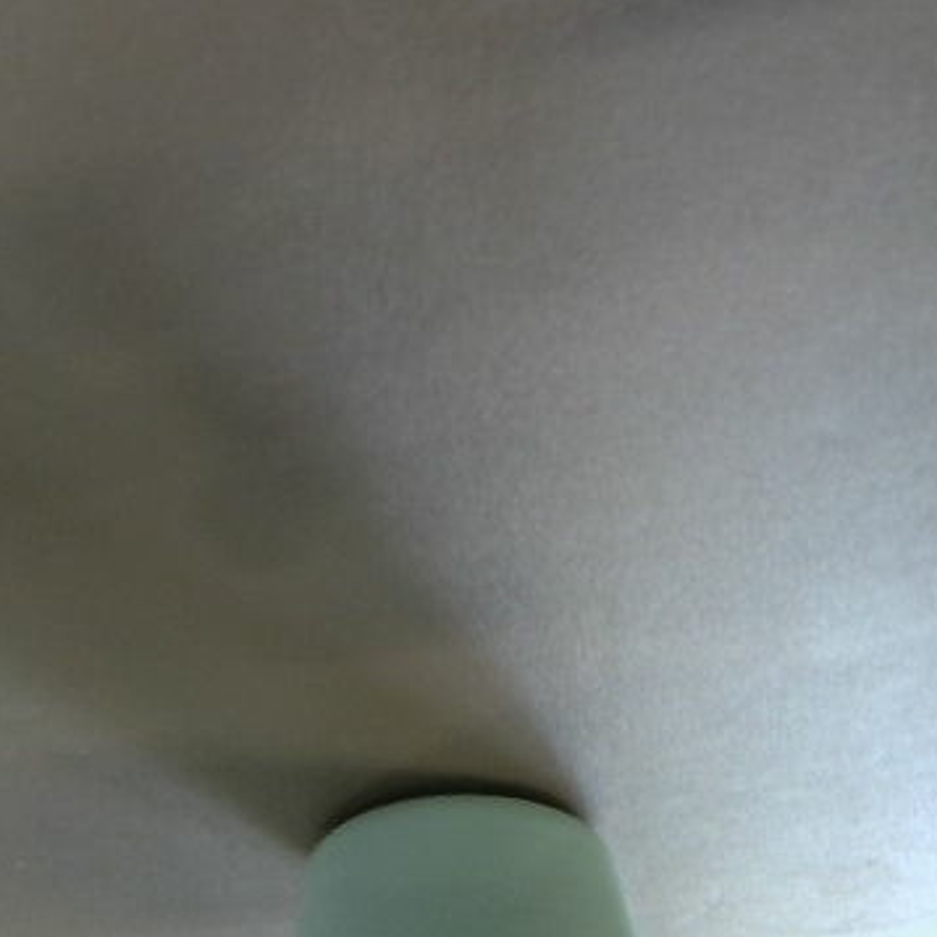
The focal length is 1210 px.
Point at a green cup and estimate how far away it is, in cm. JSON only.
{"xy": [450, 875], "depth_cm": 19.7}
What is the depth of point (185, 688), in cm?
19.0
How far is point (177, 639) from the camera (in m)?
0.180
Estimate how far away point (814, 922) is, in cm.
25.1
